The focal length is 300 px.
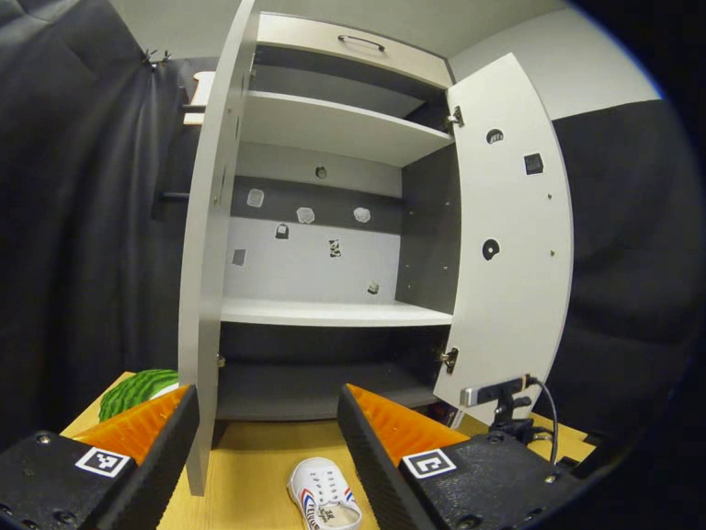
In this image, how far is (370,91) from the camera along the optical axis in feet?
2.113

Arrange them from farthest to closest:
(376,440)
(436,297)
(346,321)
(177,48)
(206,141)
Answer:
(177,48), (436,297), (346,321), (206,141), (376,440)

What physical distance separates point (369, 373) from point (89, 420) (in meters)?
0.651

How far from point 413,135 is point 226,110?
0.526 m

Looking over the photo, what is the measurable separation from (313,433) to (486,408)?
1.221 feet

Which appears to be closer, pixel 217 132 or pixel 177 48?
pixel 217 132

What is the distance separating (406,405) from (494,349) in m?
0.201

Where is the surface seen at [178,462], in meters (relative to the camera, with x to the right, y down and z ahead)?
(-0.064, 0.096, 0.080)

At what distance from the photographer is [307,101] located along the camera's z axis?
485mm

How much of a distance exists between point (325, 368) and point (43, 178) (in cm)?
81.0

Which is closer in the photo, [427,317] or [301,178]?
[427,317]

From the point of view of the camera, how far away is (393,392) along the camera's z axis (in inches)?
21.87

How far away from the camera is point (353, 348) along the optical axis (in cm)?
74.9

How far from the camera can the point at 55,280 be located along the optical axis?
388 millimetres

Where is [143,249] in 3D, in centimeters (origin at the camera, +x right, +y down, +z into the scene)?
(-60.5, -5.1, 70.1)

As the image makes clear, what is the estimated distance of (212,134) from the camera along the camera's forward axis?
0.164 m

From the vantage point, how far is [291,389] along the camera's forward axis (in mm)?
523

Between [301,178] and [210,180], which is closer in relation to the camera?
[210,180]

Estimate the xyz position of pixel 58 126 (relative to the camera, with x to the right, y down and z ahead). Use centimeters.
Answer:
(-61.7, -36.8, 32.7)

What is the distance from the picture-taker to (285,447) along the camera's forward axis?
0.485m

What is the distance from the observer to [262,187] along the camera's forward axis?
680 millimetres

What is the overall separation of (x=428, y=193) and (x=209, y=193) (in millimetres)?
626

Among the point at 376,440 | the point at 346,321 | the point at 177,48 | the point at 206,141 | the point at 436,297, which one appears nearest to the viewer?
the point at 376,440
